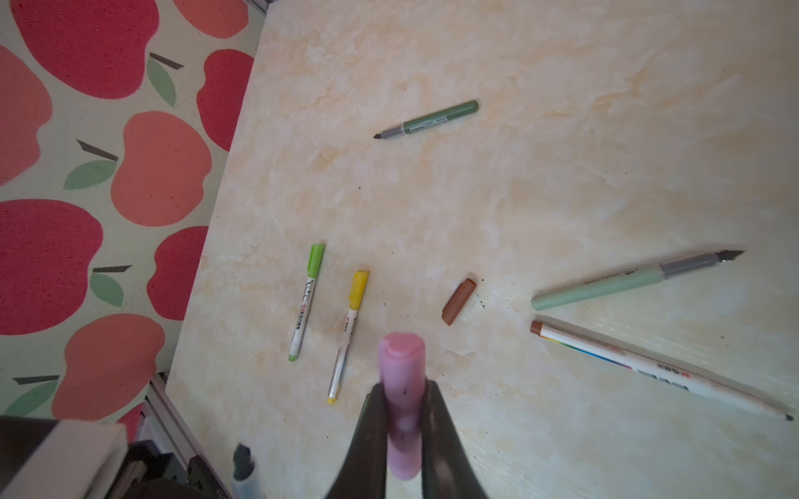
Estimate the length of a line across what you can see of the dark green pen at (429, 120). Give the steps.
Real size ≈ 11.9 cm
Opposite edges: (375, 138), (478, 105)
Apparent size = sqrt((478 - 375)^2 + (138 - 105)^2) = 108 px
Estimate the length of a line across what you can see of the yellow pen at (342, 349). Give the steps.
Real size ≈ 14.2 cm
Opposite edges: (329, 403), (362, 270)
Apparent size = sqrt((362 - 329)^2 + (403 - 270)^2) = 137 px
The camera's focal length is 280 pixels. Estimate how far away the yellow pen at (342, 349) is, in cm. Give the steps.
Depth = focal length * real size / apparent size = 280 * 14.2 / 137 = 29.0 cm
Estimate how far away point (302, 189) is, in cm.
39.5
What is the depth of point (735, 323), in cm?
16.8
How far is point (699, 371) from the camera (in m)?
0.17
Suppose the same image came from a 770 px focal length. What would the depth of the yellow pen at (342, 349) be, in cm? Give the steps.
Depth = focal length * real size / apparent size = 770 * 14.2 / 137 = 79.8 cm
